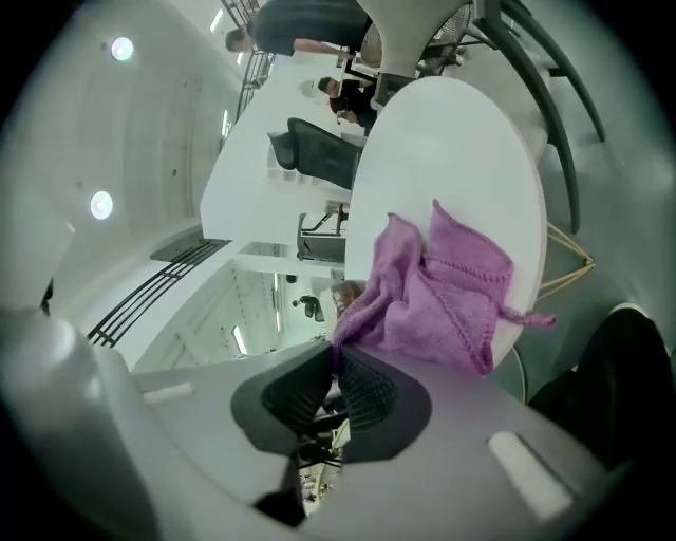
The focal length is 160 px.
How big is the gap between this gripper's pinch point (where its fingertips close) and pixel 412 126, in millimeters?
271

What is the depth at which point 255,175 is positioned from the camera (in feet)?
10.27

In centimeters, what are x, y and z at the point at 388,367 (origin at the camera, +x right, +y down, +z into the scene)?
(2.5, 4.9, 6.9)

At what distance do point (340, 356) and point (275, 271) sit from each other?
338.2 centimetres

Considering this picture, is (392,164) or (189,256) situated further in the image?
(189,256)

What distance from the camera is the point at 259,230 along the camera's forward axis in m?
3.70

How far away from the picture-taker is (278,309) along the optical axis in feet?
16.79

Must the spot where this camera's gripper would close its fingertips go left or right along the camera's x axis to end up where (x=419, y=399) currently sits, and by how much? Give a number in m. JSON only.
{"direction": "right", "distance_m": 0.039}

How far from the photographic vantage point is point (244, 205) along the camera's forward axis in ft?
11.14

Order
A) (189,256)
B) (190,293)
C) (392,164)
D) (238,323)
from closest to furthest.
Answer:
(392,164) < (190,293) < (189,256) < (238,323)

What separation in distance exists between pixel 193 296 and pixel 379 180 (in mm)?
2830

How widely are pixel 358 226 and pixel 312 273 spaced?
2.89 meters

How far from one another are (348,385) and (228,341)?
465.1 cm

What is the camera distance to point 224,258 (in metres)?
2.86

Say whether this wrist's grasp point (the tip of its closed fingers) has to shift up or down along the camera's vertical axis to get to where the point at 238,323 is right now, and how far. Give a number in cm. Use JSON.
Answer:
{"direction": "down", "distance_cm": 150.3}

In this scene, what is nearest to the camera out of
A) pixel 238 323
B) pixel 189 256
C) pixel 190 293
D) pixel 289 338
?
pixel 190 293

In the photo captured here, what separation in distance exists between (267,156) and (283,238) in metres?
1.95

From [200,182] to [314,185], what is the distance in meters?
3.66

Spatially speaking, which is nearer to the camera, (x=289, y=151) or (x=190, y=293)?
(x=289, y=151)

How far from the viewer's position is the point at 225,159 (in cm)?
289.7

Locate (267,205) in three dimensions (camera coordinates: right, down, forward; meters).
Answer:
(-1.653, -1.471, 3.442)

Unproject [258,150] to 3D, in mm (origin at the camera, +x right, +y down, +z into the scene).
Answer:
(-1796, -2649, 2898)

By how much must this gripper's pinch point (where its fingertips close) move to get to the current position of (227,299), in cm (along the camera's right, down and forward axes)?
(-267.5, 72.0, 328.5)

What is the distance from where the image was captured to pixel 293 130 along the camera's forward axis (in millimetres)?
762

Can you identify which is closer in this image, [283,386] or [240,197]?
[283,386]

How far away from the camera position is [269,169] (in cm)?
310.0

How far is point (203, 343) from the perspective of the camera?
242.1cm
